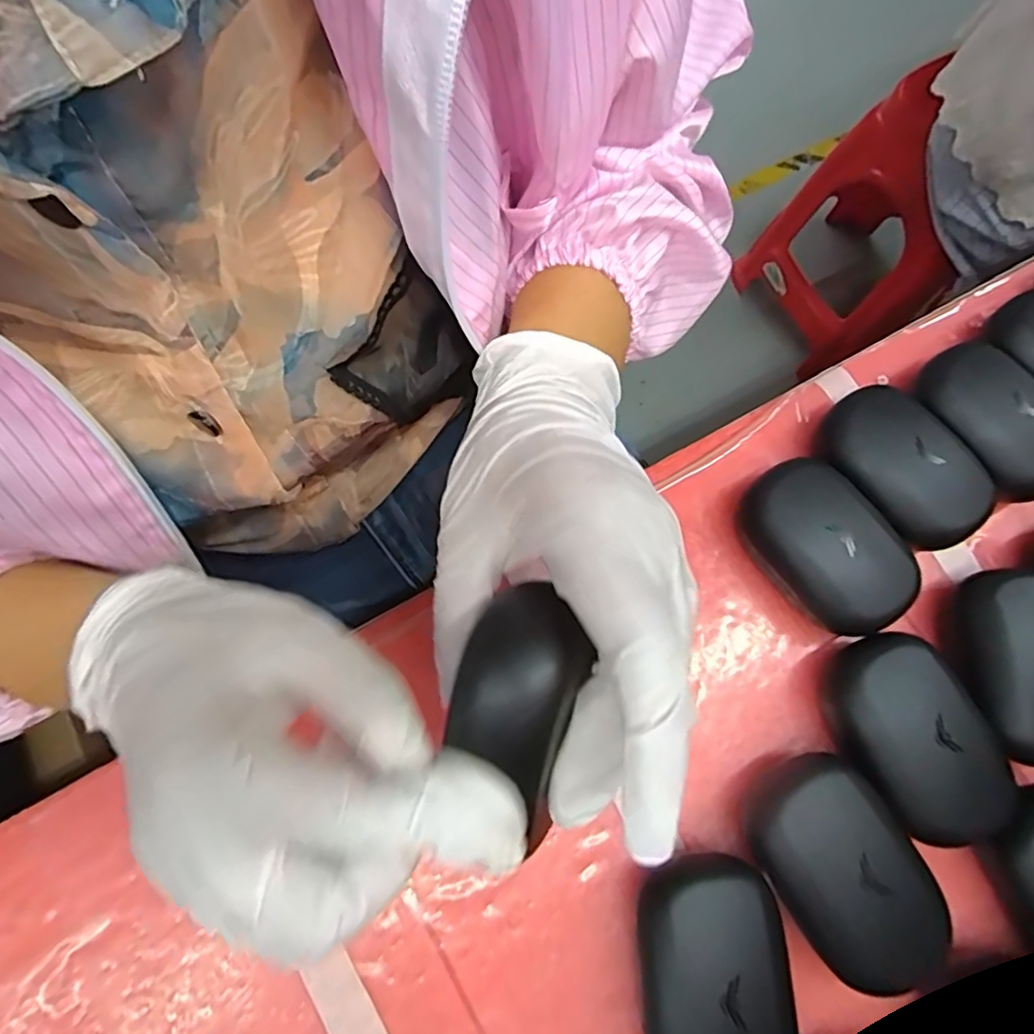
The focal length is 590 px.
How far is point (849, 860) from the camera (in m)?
0.225
